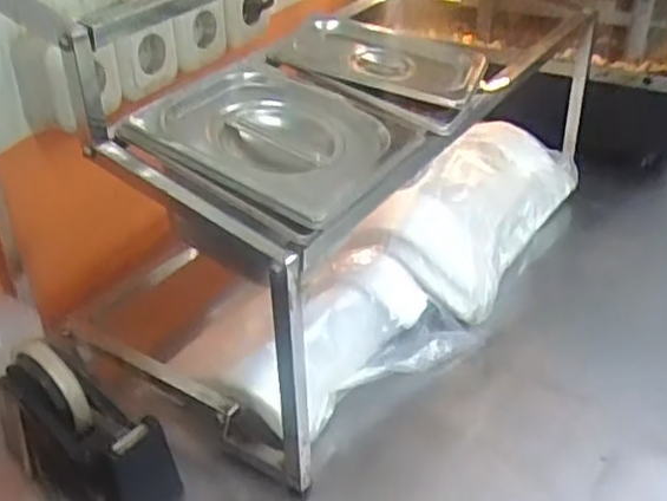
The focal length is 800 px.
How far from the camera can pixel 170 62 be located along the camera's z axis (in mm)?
772

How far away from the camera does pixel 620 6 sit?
0.947m

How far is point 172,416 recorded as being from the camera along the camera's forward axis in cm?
70.5

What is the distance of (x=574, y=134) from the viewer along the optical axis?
92.7cm

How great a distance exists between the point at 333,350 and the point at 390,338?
0.204 feet

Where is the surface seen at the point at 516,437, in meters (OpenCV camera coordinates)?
(0.156, 0.159, 0.683)

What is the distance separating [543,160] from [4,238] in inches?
22.73

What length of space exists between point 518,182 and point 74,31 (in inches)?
20.50

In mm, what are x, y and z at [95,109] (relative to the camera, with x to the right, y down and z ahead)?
(-167, -99, 554)

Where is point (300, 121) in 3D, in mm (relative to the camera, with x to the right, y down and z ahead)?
(-26, -101, 623)

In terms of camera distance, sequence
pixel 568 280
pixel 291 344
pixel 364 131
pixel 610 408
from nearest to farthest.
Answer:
pixel 291 344
pixel 364 131
pixel 610 408
pixel 568 280

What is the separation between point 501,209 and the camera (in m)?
0.838

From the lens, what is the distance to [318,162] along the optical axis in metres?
0.578

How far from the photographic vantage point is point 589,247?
2.933 ft

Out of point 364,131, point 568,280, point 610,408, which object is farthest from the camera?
point 568,280

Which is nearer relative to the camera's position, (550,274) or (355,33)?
(355,33)

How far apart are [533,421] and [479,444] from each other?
0.053m

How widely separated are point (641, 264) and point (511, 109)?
0.269m

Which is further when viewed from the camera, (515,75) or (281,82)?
(515,75)

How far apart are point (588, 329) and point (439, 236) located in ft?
0.564

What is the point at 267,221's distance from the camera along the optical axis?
20.57 inches

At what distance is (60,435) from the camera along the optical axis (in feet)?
1.991
